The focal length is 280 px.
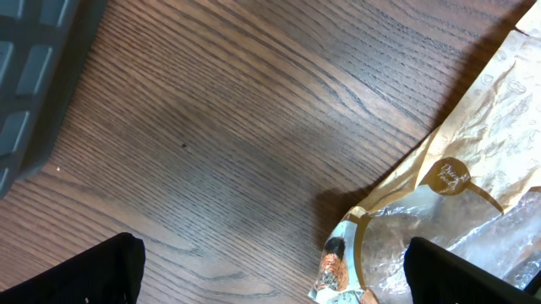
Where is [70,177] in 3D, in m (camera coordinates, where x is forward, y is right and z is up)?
(0.205, -0.152, -0.019)

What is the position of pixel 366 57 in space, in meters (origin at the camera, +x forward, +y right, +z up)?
(0.173, 0.060, 0.060)

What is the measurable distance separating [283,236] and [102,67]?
0.173 meters

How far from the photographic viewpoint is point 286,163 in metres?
0.191

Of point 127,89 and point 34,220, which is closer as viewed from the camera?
point 127,89

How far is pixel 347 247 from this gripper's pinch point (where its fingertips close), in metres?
0.091

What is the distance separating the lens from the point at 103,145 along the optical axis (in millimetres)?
197

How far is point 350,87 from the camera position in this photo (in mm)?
177

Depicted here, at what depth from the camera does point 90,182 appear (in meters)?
0.205

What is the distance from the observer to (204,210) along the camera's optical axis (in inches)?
8.02

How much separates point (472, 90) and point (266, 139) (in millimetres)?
129

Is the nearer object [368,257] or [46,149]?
[368,257]

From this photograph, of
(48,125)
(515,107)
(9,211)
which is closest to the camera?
(515,107)

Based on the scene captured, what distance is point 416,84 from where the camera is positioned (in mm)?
174

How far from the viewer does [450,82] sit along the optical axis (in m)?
0.172

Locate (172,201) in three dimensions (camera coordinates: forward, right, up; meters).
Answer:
(0.204, -0.074, -0.036)

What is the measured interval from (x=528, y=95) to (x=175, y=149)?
0.692 feet

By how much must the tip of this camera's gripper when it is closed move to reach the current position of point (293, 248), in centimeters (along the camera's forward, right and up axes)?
(11.1, 1.7, -3.8)

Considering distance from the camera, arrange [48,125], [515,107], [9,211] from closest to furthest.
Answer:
1. [515,107]
2. [48,125]
3. [9,211]

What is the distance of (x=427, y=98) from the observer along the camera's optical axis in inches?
6.91

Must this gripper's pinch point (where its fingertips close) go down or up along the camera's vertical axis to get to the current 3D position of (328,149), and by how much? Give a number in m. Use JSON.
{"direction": "up", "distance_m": 0.036}

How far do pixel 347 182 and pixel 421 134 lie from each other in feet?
0.191

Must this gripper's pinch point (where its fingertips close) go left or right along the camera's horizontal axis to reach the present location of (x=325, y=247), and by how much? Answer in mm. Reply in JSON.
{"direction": "right", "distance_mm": 35}

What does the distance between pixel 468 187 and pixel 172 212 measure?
196mm

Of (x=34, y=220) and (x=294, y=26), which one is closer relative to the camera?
(x=294, y=26)

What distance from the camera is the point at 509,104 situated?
5.87 inches

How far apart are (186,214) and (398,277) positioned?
14.8cm
